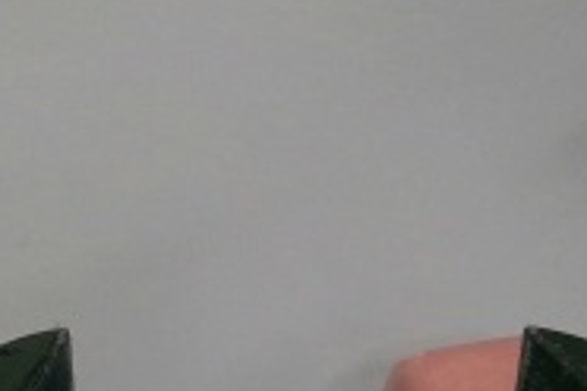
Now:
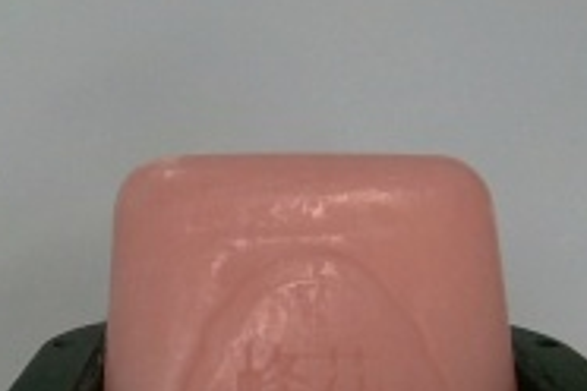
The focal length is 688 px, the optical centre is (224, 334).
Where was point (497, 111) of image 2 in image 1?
[581, 318]
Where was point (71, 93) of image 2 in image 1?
[285, 260]
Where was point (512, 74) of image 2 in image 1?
out of view
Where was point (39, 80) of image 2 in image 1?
[263, 248]
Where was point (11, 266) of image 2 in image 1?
[244, 367]
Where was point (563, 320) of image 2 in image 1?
out of view
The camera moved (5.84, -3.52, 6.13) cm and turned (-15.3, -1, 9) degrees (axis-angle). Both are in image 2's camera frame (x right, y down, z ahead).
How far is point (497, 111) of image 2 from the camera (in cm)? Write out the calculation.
Same point in image 1: (581, 318)
Lens distortion: small
With the camera's turn undone = (581, 318) rotated by (15.3, 1, -9) degrees = (594, 66)
Disparity in x = 594 - 497 = 97 px
Pixels from centre = 594 - 224 = 370 px
Depth = (focal length · move right - pixels from centre · move ahead) / disparity = (688 · 5.84 - 370 · 6.13) / 97 = (4017.92 - 2268.1) / 97 = 1749.82 / 97 = 18.0 cm
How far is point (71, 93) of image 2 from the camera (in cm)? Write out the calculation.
Same point in image 1: (285, 260)
Lens distortion: small
With the camera's turn undone = (285, 260) rotated by (15.3, 1, -9) degrees = (273, 54)
Disparity in x = 273 - 71 = 202 px
Pixels from centre = 273 - 224 = 49 px
Depth = (focal length · move right - pixels from centre · move ahead) / disparity = (688 · 5.84 - 49 · 6.13) / 202 = (4017.92 - 300.37) / 202 = 3717.55 / 202 = 18.4 cm
